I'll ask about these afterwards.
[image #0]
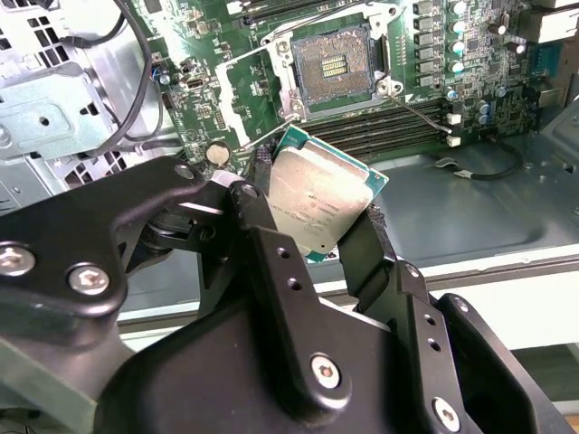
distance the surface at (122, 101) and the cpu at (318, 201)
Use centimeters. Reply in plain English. It's about 24.6 cm.
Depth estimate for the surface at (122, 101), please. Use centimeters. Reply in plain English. Its depth is about 31.1 cm.
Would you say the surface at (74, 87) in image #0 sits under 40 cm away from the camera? Yes
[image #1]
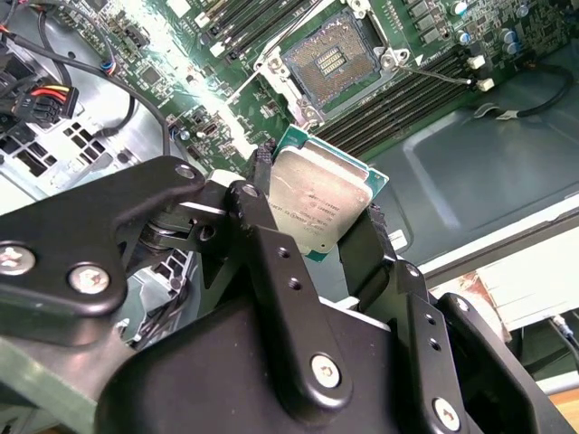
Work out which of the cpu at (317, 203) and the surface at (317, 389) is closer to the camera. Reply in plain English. The surface at (317, 389) is the nearer one.
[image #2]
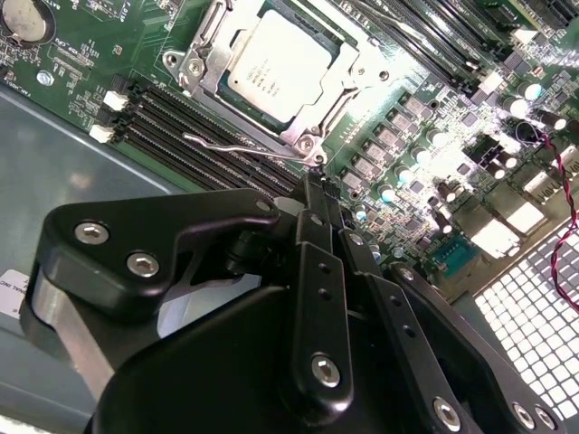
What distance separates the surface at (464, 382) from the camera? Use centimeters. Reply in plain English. Roughly 9.0 cm.
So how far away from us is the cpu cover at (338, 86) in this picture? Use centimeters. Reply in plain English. About 18.1 cm from the camera.
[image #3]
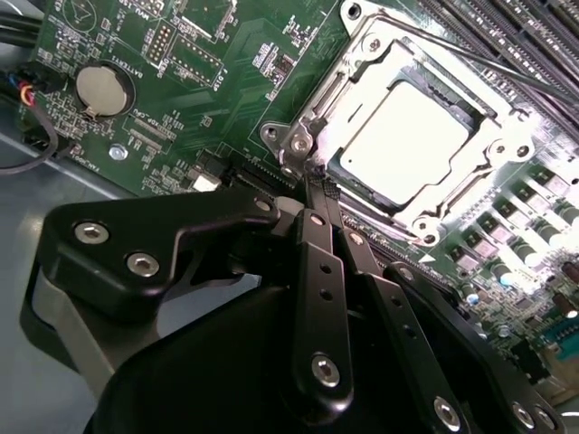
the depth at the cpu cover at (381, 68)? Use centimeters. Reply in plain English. The camera is 13.4 cm from the cpu cover at (381, 68).
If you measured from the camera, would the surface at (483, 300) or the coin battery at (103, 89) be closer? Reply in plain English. That's the coin battery at (103, 89).
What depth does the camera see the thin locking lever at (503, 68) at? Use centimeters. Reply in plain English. About 13.7 cm.
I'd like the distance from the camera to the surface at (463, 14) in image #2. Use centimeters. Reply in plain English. It's about 16.8 cm away.
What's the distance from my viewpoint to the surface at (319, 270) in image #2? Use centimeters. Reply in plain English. I'd say 9.1 cm.
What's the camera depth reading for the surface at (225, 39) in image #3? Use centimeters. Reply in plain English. I'd say 13.7 cm.
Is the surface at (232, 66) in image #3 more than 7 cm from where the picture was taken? Yes
